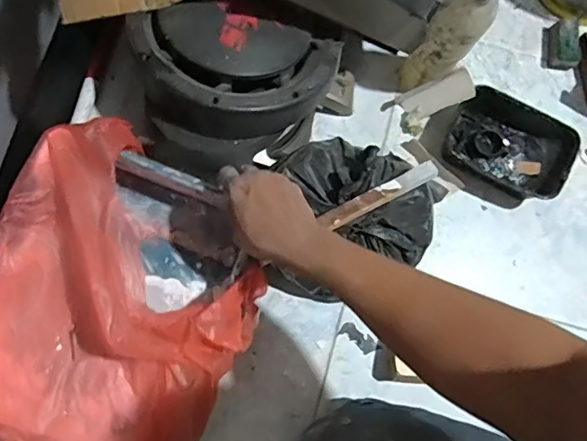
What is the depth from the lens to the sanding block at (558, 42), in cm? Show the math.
Edge pixels: (562, 19), (562, 71)
Physical size across the line of sight ≈ 8.0 cm
Size in pixels = 71 - 19 = 52 px
Focal length ≈ 520 px
Distance = focal length · physical size / size in pixels = 520 · 8.0 / 52 = 80.0 cm
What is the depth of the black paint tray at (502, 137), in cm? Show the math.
Edge pixels: (452, 120), (567, 178)
Physical size across the line of sight ≈ 18.7 cm
Size in pixels = √((567 - 452)² + (178 - 120)²) = 129 px
Distance = focal length · physical size / size in pixels = 520 · 18.7 / 129 = 75.4 cm
